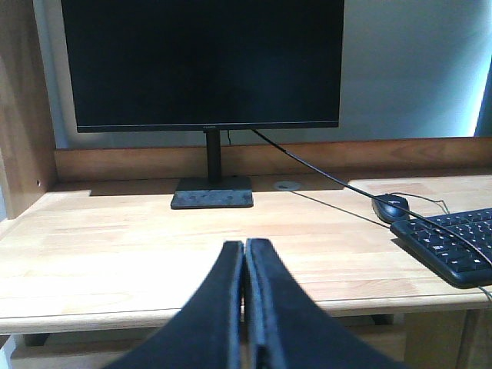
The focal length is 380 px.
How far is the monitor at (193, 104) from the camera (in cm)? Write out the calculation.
Physical size ≈ 55.7 cm
Edge pixels: (74, 104), (339, 104)
Size in the image = 339 - 74 = 265 px
Distance from the camera = focal length · physical size / size in the image = 380 · 55.7 / 265 = 79.9 cm
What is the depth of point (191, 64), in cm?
78.2
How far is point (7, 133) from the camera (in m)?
0.73
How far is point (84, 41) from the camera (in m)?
0.75
